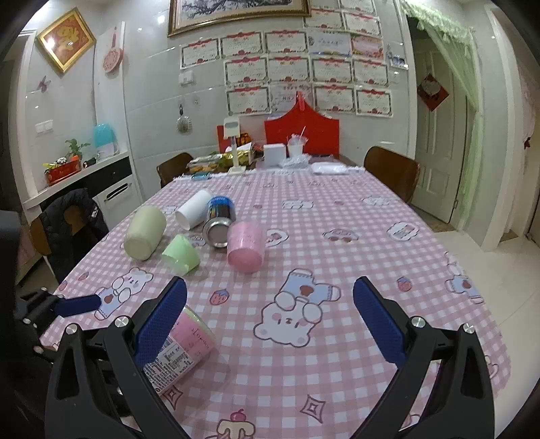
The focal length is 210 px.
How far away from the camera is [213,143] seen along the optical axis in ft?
4.218

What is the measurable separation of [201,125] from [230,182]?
0.751 metres

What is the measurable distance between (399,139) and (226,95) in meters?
1.205

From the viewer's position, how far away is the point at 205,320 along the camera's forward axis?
24.1 cm

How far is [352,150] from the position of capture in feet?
4.112

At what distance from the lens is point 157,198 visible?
659 mm

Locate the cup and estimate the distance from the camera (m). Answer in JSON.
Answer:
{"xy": [184, 351], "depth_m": 0.157}

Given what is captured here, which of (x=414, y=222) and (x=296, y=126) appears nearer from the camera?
(x=414, y=222)

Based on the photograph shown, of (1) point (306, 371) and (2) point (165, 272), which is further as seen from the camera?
(2) point (165, 272)

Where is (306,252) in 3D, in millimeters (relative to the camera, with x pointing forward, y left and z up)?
(357, -64, -57)

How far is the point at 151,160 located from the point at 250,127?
0.792 metres

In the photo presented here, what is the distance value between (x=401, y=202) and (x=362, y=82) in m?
1.004

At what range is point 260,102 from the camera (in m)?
1.149

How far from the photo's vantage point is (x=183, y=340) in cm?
16.1

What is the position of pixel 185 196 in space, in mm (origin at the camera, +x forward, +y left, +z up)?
(656, 281, 80)

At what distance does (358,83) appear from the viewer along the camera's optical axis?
1.033m

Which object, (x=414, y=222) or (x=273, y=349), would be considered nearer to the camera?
(x=273, y=349)

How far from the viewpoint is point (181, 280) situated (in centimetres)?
10.4
